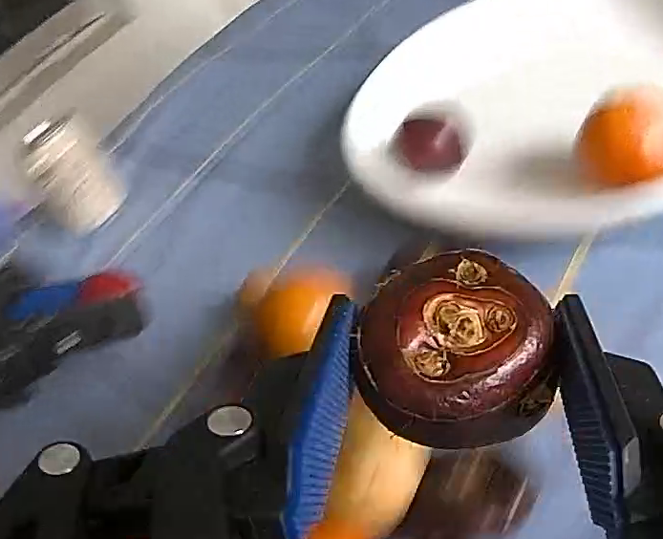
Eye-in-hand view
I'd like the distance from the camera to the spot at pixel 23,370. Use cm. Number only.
20.3
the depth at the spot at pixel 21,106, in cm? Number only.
125.2
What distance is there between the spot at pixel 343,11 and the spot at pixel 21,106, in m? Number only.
1.016
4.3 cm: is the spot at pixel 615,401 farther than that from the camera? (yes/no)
Yes.
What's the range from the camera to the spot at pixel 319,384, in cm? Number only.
9.6
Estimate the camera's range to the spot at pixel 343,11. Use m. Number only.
0.604
